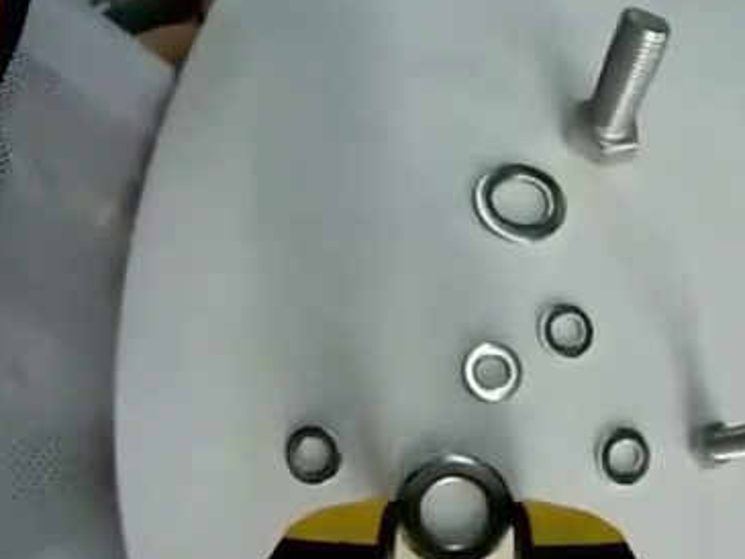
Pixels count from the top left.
<question>Is the washer at [513, 172] small enough across to fit a 8 centimetres opening?</question>
<answer>yes</answer>
<question>Tell me how far into the scene the large bolt at [639, 39] sits, measured from the camera. Tell me briefly.</question>
<answer>Looks like 10.9 centimetres.</answer>
<question>If I drew a straight line from the large bolt at [639, 39] to the washer at [513, 172], how long would it be? Tell me briefly.</question>
<answer>About 7.3 centimetres apart.</answer>
